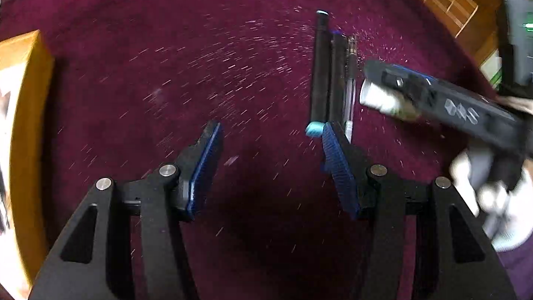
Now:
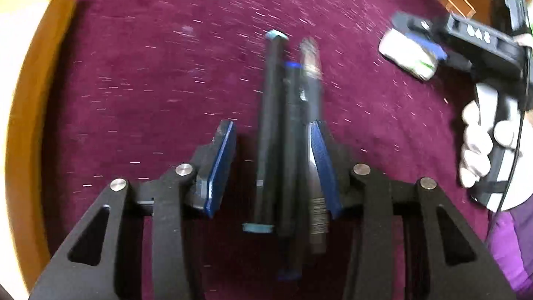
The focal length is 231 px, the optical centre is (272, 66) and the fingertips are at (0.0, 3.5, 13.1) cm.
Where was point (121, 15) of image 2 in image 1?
[96, 77]
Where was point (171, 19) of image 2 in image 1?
[143, 80]
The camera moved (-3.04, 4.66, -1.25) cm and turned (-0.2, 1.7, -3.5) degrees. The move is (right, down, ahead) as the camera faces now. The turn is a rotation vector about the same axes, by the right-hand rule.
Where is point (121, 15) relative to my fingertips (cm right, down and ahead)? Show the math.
In image 1: (96, 77)
Lens distortion: too large to triangulate
Depth ≈ 17.6 cm
Right of the camera ≈ -14.0 cm
Down from the camera ≈ -4.8 cm
From the fingertips = (right, down, depth) - fingertips = (-14.0, -4.8, 17.6) - (0.0, 3.5, 13.1) = (-14.0, -8.3, 4.5) cm
Between the fingers? no
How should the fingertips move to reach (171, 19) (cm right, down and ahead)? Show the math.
In image 1: (143, 80)
Lens distortion: too large to triangulate
Depth ≈ 18.8 cm
Right of the camera ≈ -9.0 cm
Down from the camera ≈ -4.2 cm
From the fingertips = (right, down, depth) - fingertips = (-9.0, -4.2, 18.8) - (0.0, 3.5, 13.1) = (-9.0, -7.7, 5.7) cm
Between the fingers? no
